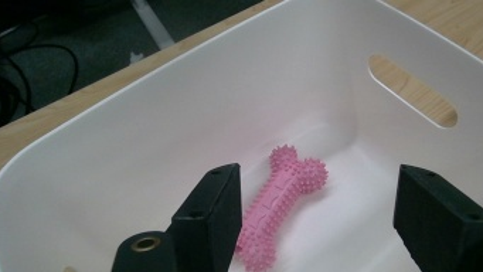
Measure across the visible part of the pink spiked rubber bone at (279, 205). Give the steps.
True size: about 10.7 cm
Endpoints: (247, 271), (302, 159)
Apparent size = sqrt((302 - 247)^2 + (271 - 159)^2) = 125 px
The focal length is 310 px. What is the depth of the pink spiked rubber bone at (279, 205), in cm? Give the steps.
Depth = focal length * true size / apparent size = 310 * 10.7 / 125 = 26.5 cm
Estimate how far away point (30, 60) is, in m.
1.35
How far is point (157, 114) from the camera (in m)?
0.21
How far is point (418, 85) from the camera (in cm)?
36.3
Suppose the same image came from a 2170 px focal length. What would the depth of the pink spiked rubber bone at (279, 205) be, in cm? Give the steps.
Depth = focal length * true size / apparent size = 2170 * 10.7 / 125 = 185.8 cm
